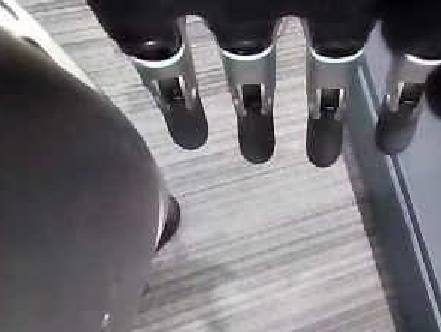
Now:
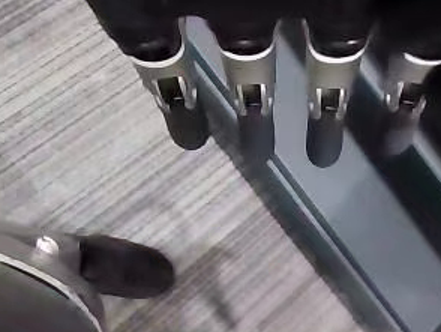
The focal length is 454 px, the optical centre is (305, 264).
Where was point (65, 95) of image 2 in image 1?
hidden
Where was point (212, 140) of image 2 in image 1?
[364, 228]
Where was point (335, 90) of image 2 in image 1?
on the gripper
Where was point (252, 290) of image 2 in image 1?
out of view
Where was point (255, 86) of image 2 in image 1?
on the gripper
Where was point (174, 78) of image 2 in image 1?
on the gripper
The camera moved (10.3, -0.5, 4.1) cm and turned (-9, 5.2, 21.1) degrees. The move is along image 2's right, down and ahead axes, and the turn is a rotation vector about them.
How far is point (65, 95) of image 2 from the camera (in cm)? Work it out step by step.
Match in image 1: hidden, so can't triangulate
Depth ≈ 52.9 cm
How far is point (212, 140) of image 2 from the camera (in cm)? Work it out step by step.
Match in image 1: (364, 228)
Lens distortion: small
With the camera's turn undone = (364, 228) rotated by (9, -5.2, -21.1) degrees = (294, 145)
Shift in x = 294 - 212 = 82 px
Pixels from centre = 294 - 305 = -11 px
Depth = (focal length * move right - pixels from centre * move ahead) / shift = (454 * 10.3 - (-11) * 4.1) / 82 = (4676.2 - (-45.1)) / 82 = 4721.3 / 82 = 57.6 cm
